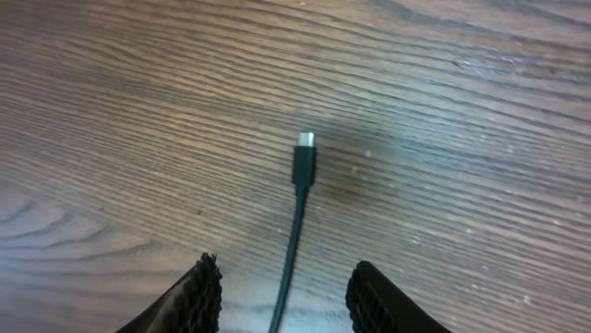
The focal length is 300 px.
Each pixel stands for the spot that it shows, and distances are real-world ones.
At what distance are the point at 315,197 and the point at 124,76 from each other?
0.454 ft

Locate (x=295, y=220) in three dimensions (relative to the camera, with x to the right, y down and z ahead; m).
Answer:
(0.002, 0.029, 0.159)

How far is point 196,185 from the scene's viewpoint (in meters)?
0.172

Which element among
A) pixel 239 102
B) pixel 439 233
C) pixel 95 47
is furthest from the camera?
pixel 95 47

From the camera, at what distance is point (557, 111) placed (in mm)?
136

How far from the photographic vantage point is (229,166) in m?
0.168

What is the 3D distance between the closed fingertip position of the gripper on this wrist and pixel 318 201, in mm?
66

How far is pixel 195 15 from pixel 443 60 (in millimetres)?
139

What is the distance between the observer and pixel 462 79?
14.4 centimetres

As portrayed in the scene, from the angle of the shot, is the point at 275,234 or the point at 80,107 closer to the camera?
the point at 275,234

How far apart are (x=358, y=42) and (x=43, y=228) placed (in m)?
0.227

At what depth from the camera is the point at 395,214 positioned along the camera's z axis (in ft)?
0.491

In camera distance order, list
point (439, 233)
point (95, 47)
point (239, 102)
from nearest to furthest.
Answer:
1. point (439, 233)
2. point (239, 102)
3. point (95, 47)

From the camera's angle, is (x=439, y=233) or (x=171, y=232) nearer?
(x=439, y=233)

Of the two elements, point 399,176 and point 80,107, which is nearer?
point 399,176

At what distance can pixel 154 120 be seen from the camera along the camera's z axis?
0.586 feet

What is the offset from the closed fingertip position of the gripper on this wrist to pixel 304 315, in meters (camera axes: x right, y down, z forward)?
(0.006, 0.045, 0.064)

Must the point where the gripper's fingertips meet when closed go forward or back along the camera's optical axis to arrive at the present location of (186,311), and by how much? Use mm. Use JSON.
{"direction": "back", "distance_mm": 29}

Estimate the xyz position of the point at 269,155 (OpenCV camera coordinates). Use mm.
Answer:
(-13, -5, 164)

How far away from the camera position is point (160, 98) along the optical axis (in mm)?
178

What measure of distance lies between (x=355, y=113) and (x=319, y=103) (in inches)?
0.77

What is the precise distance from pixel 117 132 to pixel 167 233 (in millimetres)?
70

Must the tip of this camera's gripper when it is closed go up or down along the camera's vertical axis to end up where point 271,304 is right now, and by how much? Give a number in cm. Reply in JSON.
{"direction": "down", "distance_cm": 4.1}

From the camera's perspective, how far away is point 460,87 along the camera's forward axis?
14.4cm

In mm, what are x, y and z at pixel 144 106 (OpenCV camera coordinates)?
(-90, -35, 180)

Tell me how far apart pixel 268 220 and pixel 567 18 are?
171 mm

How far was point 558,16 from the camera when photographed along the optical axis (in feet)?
0.447
